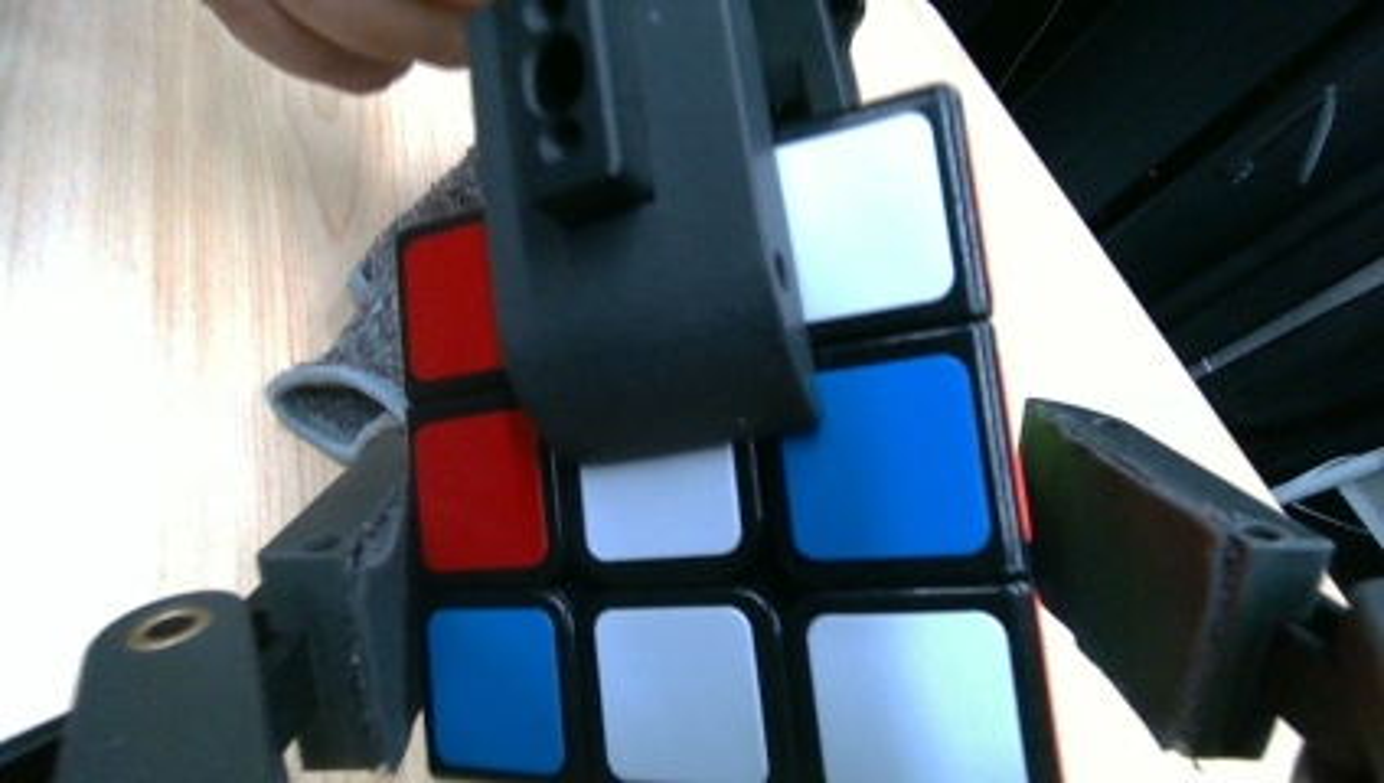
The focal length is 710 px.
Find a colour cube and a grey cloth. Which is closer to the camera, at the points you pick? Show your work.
Colour cube: at (732, 611), depth ≈ 8.2 cm
Grey cloth: at (337, 399), depth ≈ 16.7 cm
Comparison: 8.2 < 16.7
Closer: colour cube
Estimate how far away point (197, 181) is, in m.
0.19
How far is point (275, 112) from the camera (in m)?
0.21
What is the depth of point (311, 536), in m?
0.07
